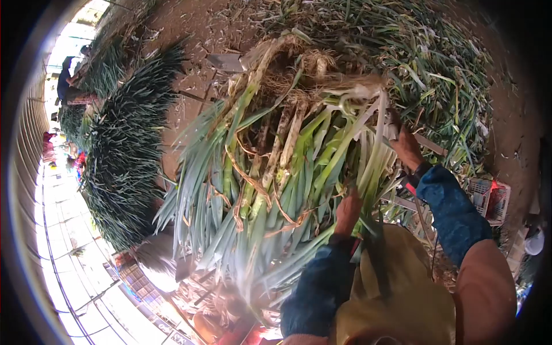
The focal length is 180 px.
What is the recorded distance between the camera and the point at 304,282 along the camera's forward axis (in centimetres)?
31.9

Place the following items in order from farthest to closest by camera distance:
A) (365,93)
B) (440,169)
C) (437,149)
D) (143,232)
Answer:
(143,232) > (437,149) > (365,93) > (440,169)

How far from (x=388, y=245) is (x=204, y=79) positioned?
5.385 feet

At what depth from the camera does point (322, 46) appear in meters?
0.86

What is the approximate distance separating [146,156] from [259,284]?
4.754ft

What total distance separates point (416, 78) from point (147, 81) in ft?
6.40

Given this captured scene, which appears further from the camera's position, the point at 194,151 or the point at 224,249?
the point at 224,249

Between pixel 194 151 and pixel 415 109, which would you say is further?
pixel 415 109

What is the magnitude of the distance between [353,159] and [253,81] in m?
0.46

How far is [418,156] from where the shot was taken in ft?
1.09

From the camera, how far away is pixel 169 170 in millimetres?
1451

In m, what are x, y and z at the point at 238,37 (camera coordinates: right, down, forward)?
(-0.369, -1.153, 1.093)

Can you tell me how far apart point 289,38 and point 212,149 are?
45.5 cm

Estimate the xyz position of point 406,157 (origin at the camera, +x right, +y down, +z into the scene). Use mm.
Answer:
(298, -47, 348)

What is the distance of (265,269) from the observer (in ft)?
2.09

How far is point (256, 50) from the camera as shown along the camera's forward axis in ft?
1.65

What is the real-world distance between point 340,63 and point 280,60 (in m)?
0.30

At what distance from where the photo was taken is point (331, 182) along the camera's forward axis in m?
0.57

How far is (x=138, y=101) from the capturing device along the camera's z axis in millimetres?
1005

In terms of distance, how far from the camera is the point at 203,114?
0.85m

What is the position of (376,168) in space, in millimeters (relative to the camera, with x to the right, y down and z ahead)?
(345, -32, 585)

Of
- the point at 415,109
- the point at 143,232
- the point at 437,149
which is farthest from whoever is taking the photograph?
the point at 143,232

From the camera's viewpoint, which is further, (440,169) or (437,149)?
(437,149)
